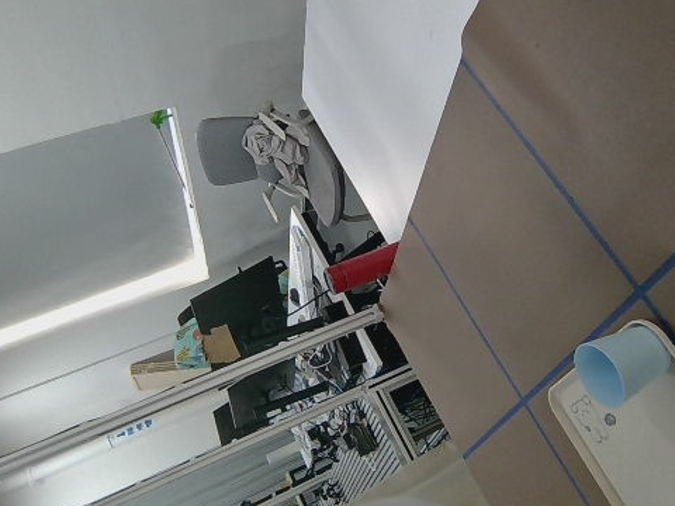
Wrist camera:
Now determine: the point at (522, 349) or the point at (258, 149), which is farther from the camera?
point at (258, 149)
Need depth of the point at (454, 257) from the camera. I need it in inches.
44.5
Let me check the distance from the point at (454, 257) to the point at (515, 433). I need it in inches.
13.1
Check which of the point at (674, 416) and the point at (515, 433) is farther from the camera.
point at (515, 433)
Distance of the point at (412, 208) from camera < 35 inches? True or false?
False.
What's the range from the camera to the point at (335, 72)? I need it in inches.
63.1
